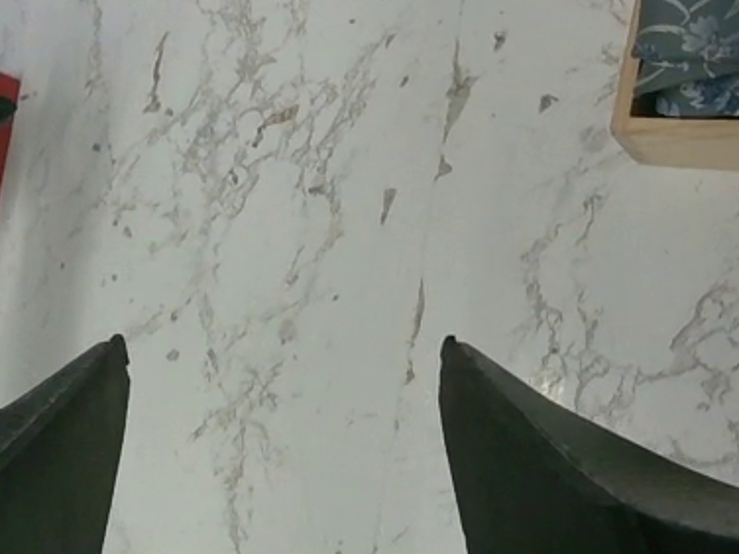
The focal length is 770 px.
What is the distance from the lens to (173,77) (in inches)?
21.08

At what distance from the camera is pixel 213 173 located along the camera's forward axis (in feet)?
1.631

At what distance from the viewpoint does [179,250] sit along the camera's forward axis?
501mm

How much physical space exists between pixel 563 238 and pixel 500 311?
4.5 cm

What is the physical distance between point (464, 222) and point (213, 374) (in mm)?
183

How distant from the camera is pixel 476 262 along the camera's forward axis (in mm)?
388

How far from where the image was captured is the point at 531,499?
9.7 cm

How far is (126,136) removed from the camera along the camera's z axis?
553mm

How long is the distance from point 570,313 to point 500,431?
0.853 ft

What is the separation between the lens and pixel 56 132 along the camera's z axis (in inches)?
23.74

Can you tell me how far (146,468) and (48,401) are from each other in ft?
1.322

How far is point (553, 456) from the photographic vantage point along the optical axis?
0.092 m

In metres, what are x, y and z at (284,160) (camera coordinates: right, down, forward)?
(-0.053, -0.072, 0.467)

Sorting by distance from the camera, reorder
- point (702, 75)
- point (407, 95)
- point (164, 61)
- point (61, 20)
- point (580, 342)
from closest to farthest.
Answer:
point (702, 75) < point (580, 342) < point (407, 95) < point (164, 61) < point (61, 20)

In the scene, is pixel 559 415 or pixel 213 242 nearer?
pixel 559 415

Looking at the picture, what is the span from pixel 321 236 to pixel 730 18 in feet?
0.778

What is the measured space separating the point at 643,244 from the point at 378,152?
15.1cm

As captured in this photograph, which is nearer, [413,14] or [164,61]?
[413,14]

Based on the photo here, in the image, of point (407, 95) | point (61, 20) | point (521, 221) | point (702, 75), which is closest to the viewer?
point (702, 75)

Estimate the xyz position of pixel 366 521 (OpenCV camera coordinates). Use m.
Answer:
(-0.002, 0.124, 0.395)

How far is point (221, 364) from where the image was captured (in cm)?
46.4

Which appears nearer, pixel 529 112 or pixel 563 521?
pixel 563 521

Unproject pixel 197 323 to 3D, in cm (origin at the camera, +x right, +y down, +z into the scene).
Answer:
(-10.9, 2.9, 48.2)
